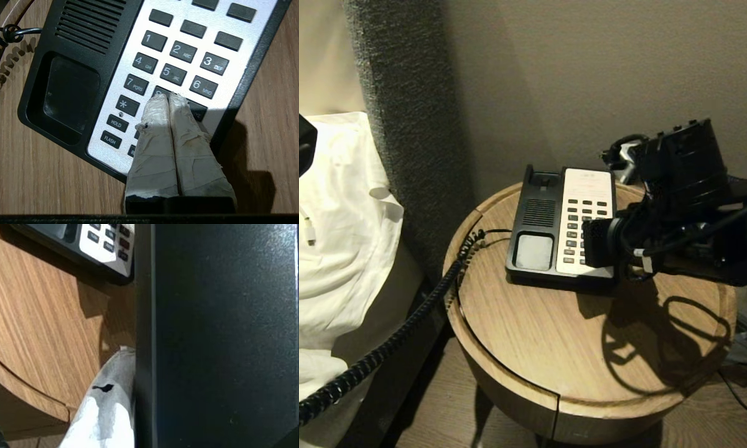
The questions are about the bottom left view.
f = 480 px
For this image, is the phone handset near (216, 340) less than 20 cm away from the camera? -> Yes
